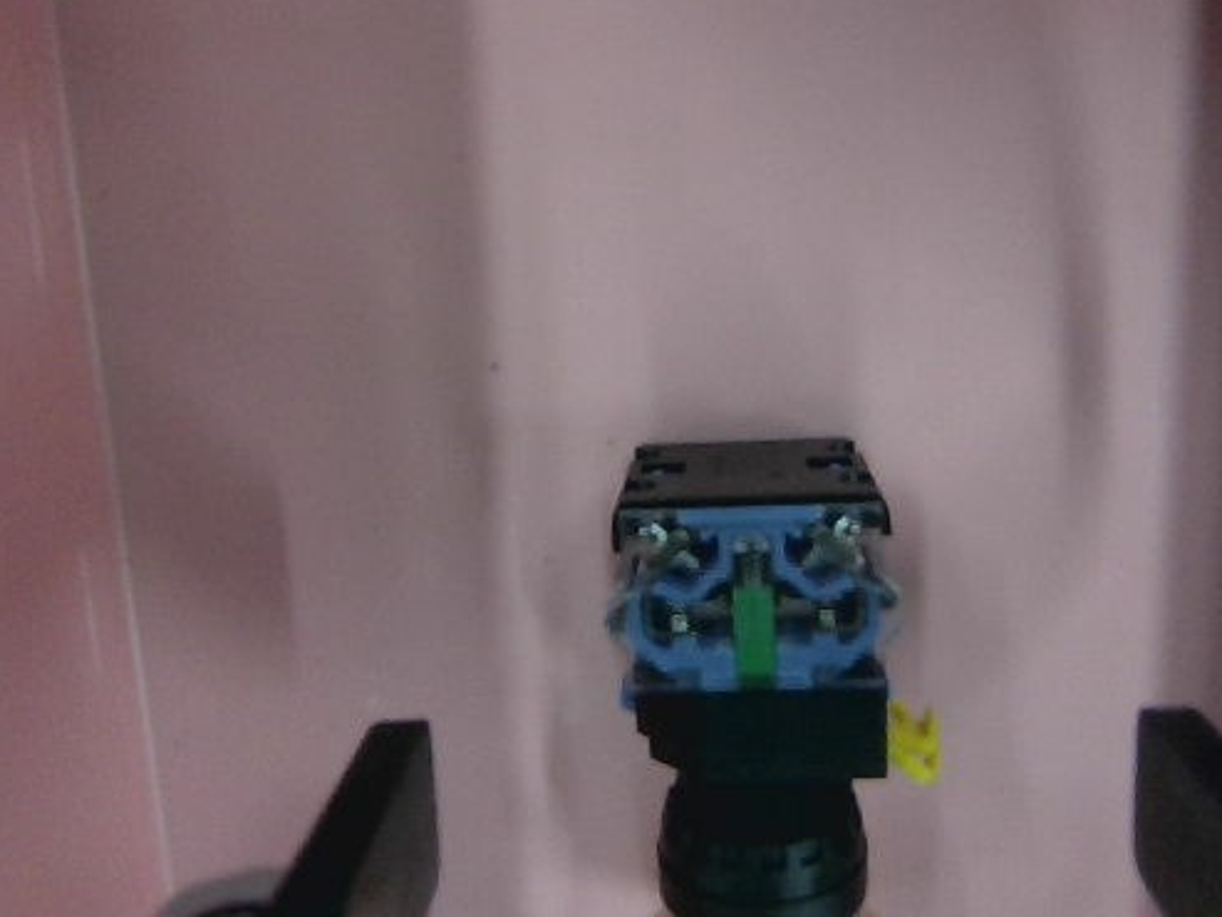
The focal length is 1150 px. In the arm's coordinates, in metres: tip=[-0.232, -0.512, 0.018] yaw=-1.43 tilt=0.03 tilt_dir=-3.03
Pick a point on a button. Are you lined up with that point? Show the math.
Button: at (752, 645)
Spot straight below the gripper: (777, 740)
Error right in the image ≈ -0.004 m
Error up in the image ≈ 0.020 m
Image right, in the arm's axes = (cos(yaw), sin(yaw)) = (cos(-1.43), sin(-1.43)) = (0.140, -0.990)
Image up, in the arm's axes = (-sin(yaw), cos(yaw)) = (0.990, 0.140)
Move = error right × image right + error up × image up = -0.004 × (0.140, -0.990) + 0.020 × (0.990, 0.140) = (0.019, 0.007) m
Goal = tip + move = (-0.232, -0.512) + (0.019, 0.007) = (-0.213, -0.505) m
Length of the move = √(0.019² + 0.007²) = 0.02025 m
Lined up (within 0.02 m)? 0.02025 ≥ 0.02, so no
